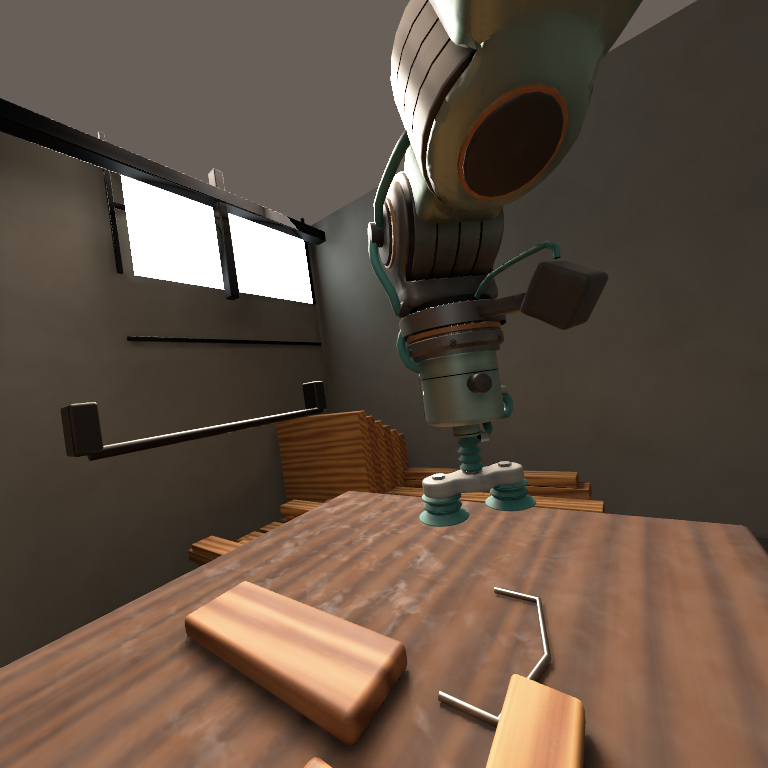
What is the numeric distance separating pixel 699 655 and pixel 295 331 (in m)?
3.309

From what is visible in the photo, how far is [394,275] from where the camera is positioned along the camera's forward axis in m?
0.223

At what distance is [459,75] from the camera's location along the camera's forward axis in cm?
12.1

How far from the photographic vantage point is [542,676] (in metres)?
0.338

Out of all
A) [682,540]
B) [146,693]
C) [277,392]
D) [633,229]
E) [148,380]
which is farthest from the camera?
[277,392]

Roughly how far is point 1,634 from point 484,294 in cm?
268.8

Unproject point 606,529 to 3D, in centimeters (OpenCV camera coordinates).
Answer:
(40.4, 26.4, 60.5)

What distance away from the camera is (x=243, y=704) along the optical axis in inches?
13.98

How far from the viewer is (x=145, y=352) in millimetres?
2244

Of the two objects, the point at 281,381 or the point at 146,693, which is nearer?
the point at 146,693

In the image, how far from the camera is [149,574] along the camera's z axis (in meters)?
2.113

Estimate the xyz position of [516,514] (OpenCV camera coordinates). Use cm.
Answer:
(28.6, 28.2, 72.0)

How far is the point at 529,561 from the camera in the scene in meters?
0.540

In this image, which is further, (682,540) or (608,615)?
(682,540)

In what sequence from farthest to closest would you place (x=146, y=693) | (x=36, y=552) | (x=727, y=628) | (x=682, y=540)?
(x=36, y=552), (x=682, y=540), (x=146, y=693), (x=727, y=628)

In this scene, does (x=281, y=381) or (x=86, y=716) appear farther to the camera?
(x=281, y=381)

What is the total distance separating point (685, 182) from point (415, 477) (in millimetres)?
2449

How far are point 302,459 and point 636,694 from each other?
2.492 m

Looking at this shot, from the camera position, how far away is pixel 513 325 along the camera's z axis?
2441 mm

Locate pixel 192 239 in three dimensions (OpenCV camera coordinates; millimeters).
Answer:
(-1442, -1088, 2508)

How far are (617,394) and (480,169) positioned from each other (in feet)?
8.019

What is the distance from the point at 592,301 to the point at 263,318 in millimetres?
3172

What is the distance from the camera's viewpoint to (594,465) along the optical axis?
221.4cm
